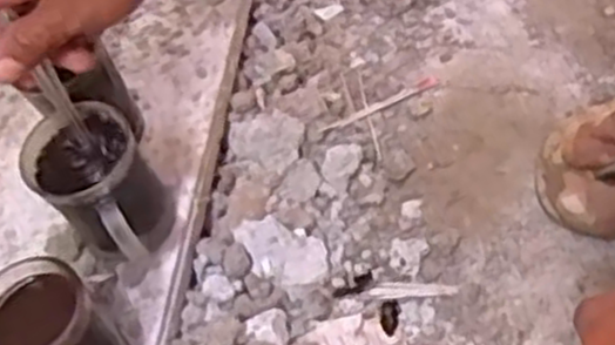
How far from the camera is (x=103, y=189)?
556 mm

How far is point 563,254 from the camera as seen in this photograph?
634 mm

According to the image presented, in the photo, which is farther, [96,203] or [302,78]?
[302,78]

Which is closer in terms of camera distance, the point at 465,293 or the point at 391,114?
the point at 465,293

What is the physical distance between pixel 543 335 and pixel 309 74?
0.889 feet

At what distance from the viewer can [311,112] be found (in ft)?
2.309

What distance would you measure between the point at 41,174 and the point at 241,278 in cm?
14.7

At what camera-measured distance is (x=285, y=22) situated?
0.763 metres

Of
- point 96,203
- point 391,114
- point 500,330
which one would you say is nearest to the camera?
point 96,203

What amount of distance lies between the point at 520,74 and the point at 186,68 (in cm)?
25.8

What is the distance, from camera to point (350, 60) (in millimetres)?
733

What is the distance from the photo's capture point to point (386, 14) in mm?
753

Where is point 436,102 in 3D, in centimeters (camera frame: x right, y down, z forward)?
(9.9, -5.4, 70.2)

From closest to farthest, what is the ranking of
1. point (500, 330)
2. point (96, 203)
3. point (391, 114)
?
1. point (96, 203)
2. point (500, 330)
3. point (391, 114)

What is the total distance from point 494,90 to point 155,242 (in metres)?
0.281

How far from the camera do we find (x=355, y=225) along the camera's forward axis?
666 millimetres

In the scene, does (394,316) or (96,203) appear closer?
(96,203)

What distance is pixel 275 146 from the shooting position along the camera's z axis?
68.6 centimetres

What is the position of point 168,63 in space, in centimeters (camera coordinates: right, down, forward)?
(-10.6, -8.3, 71.2)

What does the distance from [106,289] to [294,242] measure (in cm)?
12.8

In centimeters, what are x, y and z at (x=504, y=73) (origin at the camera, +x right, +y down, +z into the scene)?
(15.4, -7.8, 71.1)

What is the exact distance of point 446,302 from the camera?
62.9cm

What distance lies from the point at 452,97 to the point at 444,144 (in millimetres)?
41
